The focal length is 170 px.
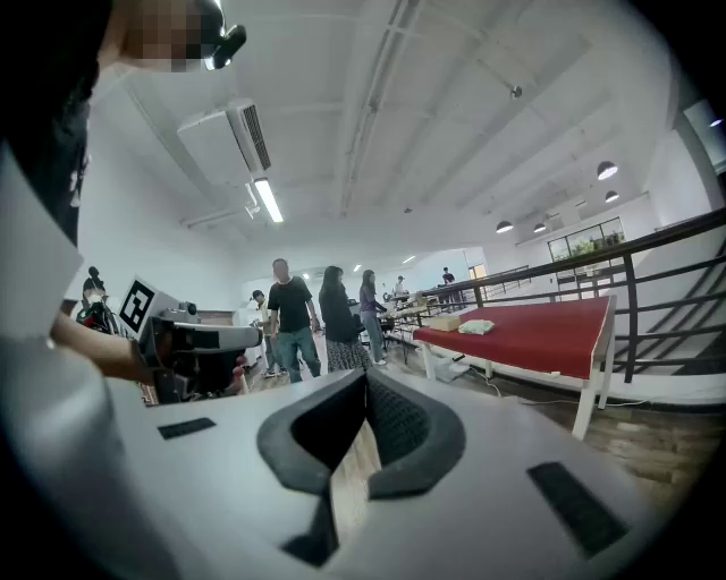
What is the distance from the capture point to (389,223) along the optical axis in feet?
15.89

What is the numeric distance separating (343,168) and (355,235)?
2036mm

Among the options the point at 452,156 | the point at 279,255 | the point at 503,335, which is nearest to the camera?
the point at 503,335

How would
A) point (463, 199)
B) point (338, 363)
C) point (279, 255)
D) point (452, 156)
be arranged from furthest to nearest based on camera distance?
point (463, 199)
point (279, 255)
point (452, 156)
point (338, 363)

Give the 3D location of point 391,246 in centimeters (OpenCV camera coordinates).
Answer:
(85.4, -111.9, 487.0)

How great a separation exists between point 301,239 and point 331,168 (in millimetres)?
2047

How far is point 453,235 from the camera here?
17.483 ft

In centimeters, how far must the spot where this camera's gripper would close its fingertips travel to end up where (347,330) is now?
193.6

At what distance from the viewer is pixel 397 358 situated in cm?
280.9

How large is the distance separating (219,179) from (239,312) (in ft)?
8.82

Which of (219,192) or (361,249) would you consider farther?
(361,249)

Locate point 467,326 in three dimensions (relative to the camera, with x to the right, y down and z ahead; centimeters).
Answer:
(61.5, 24.9, 88.7)

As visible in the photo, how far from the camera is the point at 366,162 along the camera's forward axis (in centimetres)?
295.6

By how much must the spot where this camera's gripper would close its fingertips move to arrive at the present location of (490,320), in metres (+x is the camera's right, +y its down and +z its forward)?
(0.928, 0.204, 0.937)

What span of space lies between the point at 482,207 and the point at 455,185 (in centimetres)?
190.3

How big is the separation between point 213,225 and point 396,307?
4196mm

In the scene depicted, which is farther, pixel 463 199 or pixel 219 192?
pixel 463 199

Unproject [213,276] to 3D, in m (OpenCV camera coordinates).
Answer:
(-3.057, -0.153, 2.833)

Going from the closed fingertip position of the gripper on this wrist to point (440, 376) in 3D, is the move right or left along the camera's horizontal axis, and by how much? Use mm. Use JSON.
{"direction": "right", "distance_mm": 916}

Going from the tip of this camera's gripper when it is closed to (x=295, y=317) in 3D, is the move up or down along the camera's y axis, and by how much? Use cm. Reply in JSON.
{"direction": "down", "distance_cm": 35.9}

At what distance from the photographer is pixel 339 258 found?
14.872 ft

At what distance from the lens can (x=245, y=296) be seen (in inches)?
156.66

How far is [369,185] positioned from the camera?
143.94 inches

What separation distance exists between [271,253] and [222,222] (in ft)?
4.61

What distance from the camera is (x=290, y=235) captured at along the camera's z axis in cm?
419.7

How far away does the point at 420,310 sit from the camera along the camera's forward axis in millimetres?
2576
